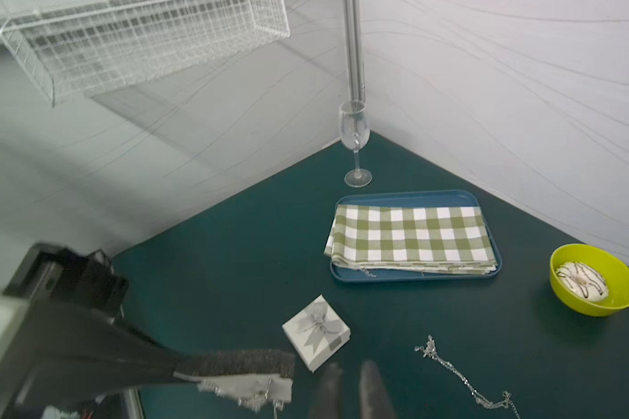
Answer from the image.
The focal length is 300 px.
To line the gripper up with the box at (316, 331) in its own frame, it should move 44 mm to the left and 264 mm down.
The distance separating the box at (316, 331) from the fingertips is 377 mm.
